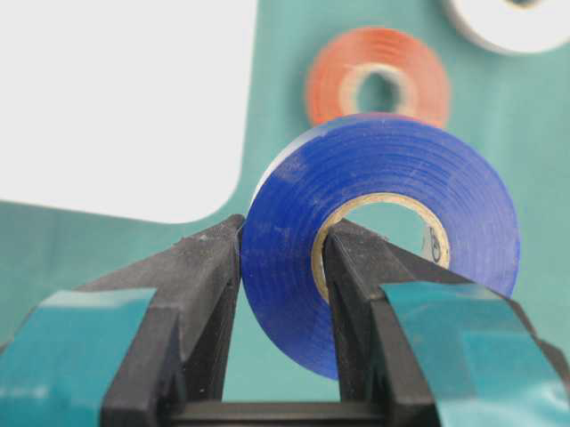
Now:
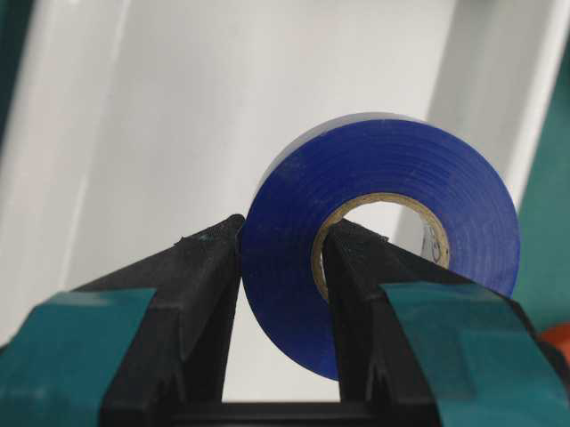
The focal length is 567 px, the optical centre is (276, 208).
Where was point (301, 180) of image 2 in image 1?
moved
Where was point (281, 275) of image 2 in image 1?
moved
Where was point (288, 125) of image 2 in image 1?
out of view
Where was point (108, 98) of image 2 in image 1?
out of view
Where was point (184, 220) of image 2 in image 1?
out of view
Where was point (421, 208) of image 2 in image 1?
moved
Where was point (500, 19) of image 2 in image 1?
out of view
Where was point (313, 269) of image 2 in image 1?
moved
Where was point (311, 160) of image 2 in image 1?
moved
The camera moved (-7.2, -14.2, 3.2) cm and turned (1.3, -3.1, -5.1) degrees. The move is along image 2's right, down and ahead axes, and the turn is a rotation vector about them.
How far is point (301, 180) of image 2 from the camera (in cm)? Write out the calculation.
In image 1: it moved, so can't triangulate
Depth by eye ≈ 12.5 cm
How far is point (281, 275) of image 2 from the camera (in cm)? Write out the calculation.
In image 1: it moved, so can't triangulate
Depth by eye ≈ 13.1 cm
